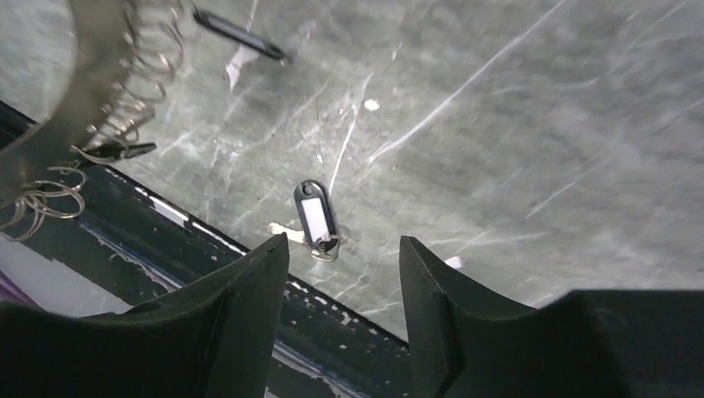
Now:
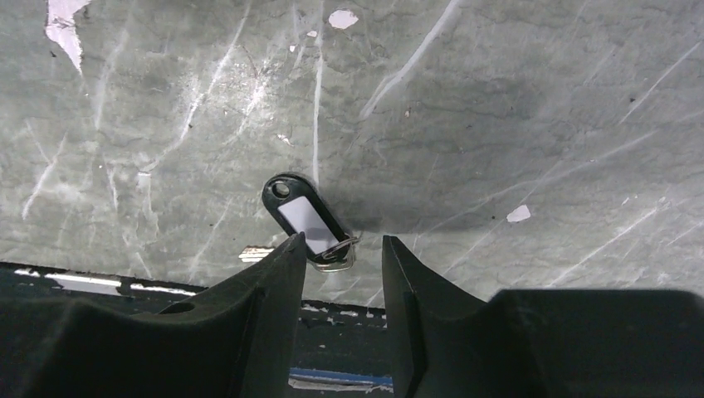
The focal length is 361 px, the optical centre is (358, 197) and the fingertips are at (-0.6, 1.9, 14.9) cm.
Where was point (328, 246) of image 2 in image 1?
[324, 239]
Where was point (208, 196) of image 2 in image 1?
[265, 179]
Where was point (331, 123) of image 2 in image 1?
[349, 159]
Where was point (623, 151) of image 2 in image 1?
[527, 239]
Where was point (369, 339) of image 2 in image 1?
[328, 329]
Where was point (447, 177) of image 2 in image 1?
[409, 217]
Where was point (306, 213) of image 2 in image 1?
[317, 211]
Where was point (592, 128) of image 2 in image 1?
[507, 216]
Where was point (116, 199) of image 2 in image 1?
[213, 163]
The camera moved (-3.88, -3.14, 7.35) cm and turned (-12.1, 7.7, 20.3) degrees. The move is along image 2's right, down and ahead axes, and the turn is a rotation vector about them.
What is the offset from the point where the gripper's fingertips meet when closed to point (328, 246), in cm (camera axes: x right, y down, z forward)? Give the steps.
In image 1: (324, 239)
Lens distortion: small
Corrected for the turn = (324, 239) rotated by (12.1, -7.7, -20.3) degrees = (279, 182)
Parallax in y = 182 − 246 = -64 px
Pixels from centre = 182 − 197 = -15 px
Depth = (focal length × move down − pixels from centre × move ahead) / parallax = (361 × (-3.14) − (-15) × 7.35) / (-64) = (-1133.54 − (-110.25)) / (-64) = -1023.29 / (-64) = 16.0 cm
Right of the camera = (x − centre x) × depth / focal length = (328 − 358) × 16.0 / 361 = -1.3 cm
Down from the camera = (y − centre y) × depth / focal length = (246 − 197) × 16.0 / 361 = 2.2 cm
From the fingertips = (right, down, depth) − fingertips = (-1.3, 2.2, 16.0) − (-0.6, 1.9, 14.9) = (-0.7, 0.3, 1.1) cm
Is that point where the fingertips would close? yes
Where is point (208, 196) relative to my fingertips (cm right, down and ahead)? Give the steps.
In image 1: (265, 179)
Lens distortion: small
Corrected for the turn = (265, 179) rotated by (12.1, -7.7, -20.3) degrees = (195, 145)
Parallax in y = 145 − 196 = -51 px
Pixels from centre = 145 − 197 = -52 px
Depth = (focal length × move down − pixels from centre × move ahead) / parallax = (361 × (-3.14) − (-52) × 7.35) / (-51) = (-1133.54 − (-382.2)) / (-51) = -751.34 / (-51) = 14.7 cm
Right of the camera = (x − centre x) × depth / focal length = (208 − 358) × 14.7 / 361 = -6.1 cm
Down from the camera = (y − centre y) × depth / focal length = (196 − 197) × 14.7 / 361 = 0.0 cm
From the fingertips = (right, down, depth) − fingertips = (-6.1, 0.0, 14.7) − (-0.6, 1.9, 14.9) = (-5.5, -1.9, -0.2) cm
Is that point where the fingertips would close? no
